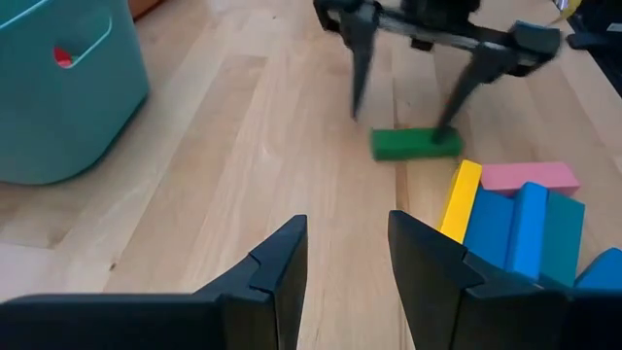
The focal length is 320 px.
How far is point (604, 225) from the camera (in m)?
0.229
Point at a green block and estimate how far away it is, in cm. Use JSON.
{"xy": [404, 144], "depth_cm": 26.3}
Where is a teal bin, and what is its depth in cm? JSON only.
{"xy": [70, 101], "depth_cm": 21.6}
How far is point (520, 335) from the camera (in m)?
0.044
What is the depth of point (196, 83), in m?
0.327
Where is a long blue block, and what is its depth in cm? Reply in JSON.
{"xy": [487, 238], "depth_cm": 20.5}
